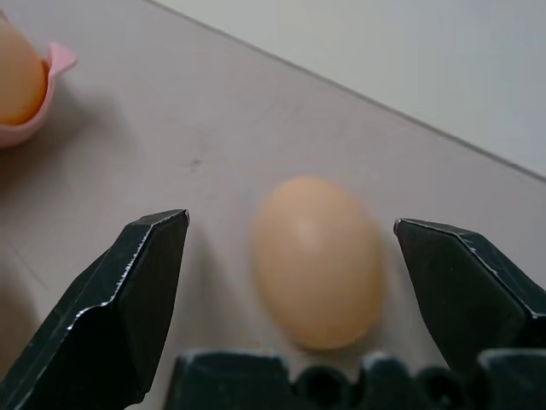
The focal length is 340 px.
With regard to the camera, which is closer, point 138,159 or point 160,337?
point 160,337

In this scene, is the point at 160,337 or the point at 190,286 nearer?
the point at 160,337

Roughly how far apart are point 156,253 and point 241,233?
0.044 metres

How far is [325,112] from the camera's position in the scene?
152mm

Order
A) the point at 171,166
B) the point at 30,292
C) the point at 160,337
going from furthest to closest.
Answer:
the point at 171,166, the point at 30,292, the point at 160,337

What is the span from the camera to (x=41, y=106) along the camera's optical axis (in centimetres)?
11.4

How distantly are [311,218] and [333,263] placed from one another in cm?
1.5

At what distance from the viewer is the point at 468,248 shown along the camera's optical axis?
69 mm

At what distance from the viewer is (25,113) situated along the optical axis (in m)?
0.110

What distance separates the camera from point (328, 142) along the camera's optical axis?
14.3cm

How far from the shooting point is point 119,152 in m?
0.130

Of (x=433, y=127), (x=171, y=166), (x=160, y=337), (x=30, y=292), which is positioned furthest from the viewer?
(x=433, y=127)

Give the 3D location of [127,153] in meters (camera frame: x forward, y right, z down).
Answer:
(0.130, -0.055, -0.019)

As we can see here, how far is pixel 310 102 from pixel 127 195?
3.51 inches

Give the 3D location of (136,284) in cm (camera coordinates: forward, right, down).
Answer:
(6.2, -2.4, 1.5)

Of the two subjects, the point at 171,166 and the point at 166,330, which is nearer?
the point at 166,330

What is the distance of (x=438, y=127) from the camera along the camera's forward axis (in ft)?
0.507

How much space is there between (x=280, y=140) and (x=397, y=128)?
5.5 cm

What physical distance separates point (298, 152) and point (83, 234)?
0.084m

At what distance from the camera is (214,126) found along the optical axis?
0.465 feet

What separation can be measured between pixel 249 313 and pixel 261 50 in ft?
0.433

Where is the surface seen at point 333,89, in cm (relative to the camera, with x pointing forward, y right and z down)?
(16.2, 3.1, -5.4)

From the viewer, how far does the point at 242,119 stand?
14.5 cm
